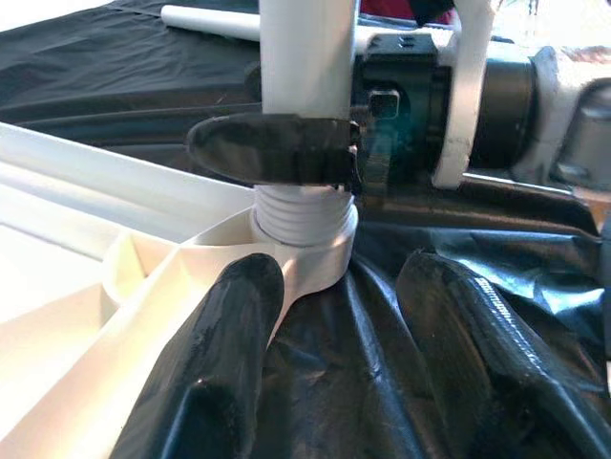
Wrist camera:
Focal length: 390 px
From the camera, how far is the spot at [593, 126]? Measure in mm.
That's 128 mm.
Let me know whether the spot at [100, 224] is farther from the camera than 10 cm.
Yes.
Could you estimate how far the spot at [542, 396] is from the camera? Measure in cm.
Roughly 5.6 cm from the viewpoint.
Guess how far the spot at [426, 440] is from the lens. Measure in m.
Approximately 0.127 m.
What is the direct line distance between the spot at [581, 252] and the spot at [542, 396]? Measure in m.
Roughly 0.182 m.
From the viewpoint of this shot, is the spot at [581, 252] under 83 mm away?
No.
